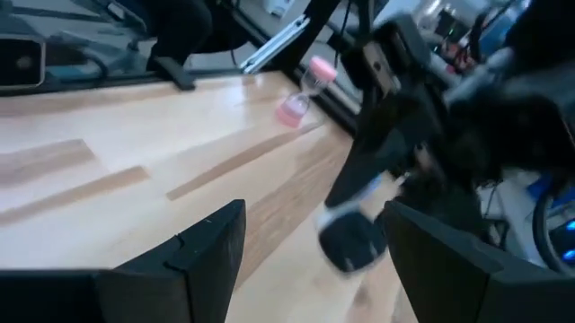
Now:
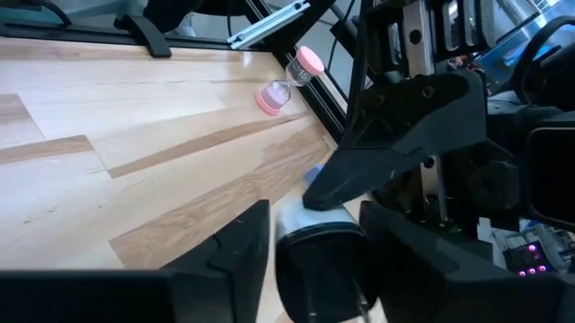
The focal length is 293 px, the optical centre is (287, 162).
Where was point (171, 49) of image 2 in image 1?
[194, 82]
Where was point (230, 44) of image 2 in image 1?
[243, 69]
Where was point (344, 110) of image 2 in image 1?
[357, 114]
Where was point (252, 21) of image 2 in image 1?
[257, 46]
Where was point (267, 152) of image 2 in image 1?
[298, 161]
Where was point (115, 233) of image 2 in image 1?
hidden
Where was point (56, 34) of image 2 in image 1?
[99, 83]
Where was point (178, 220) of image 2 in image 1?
hidden
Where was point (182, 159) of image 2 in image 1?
[227, 176]
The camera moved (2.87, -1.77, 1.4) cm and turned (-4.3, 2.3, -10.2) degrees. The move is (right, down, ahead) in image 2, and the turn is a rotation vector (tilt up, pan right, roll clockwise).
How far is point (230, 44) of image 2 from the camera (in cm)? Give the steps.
Match in image 1: (243, 69)
Lens distortion: small
With the camera's turn undone = (243, 69) rotated by (4.3, -2.3, 10.2) degrees = (249, 36)
Shift in x = 249 - 230 = 19 px
Pixels from centre = 249 - 287 = -38 px
Depth = (focal length × move right - pixels from centre × move ahead) / shift = (293 × 2.87 - (-38) × 1.4) / 19 = (840.91 - (-53.2)) / 19 = 894.11 / 19 = 47.1 cm
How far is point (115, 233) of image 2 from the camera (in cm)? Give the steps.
Match in image 1: hidden, so can't triangulate
Depth by eye ≈ 21.1 cm
